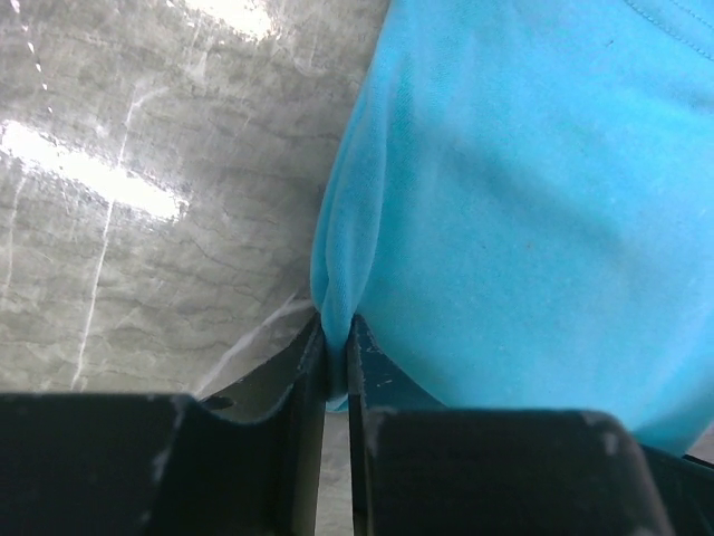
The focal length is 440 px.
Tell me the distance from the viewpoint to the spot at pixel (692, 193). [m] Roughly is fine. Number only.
0.15
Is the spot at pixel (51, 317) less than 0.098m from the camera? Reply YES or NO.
NO
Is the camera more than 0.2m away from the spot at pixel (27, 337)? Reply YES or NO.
NO
